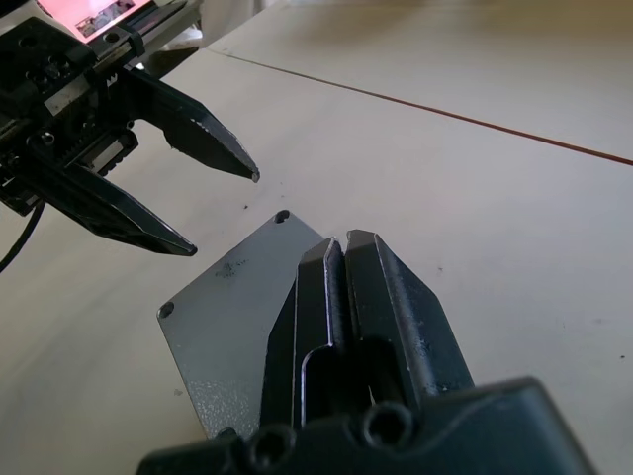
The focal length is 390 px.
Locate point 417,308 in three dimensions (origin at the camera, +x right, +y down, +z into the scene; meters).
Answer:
(0.017, 0.013, 0.066)

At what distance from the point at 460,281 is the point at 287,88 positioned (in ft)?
0.838

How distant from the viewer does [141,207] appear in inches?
5.56

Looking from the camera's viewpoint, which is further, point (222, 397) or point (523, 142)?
point (523, 142)

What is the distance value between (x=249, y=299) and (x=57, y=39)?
0.117 metres

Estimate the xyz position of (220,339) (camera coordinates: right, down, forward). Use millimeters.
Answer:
(-29, 33, 119)

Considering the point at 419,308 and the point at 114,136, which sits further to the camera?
the point at 114,136

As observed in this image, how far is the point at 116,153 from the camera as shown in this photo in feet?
0.570

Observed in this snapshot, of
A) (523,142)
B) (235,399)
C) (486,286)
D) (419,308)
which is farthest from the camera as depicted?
(523,142)

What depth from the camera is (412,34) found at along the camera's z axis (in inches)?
14.68

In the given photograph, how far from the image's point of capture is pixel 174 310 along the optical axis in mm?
138

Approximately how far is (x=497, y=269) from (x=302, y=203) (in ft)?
0.362

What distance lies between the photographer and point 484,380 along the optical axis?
13.6 centimetres

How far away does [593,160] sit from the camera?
0.666ft

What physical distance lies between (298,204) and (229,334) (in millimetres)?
119

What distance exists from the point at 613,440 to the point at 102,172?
212 millimetres

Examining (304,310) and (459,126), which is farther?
(459,126)

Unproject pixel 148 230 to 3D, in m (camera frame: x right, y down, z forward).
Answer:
(-0.061, -0.001, 0.140)

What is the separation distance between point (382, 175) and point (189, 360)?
0.500ft

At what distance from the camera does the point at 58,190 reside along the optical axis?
13.7 centimetres

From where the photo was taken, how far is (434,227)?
7.57 inches

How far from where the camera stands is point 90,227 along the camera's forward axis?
150 millimetres

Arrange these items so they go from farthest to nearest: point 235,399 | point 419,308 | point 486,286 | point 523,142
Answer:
point 523,142, point 486,286, point 235,399, point 419,308
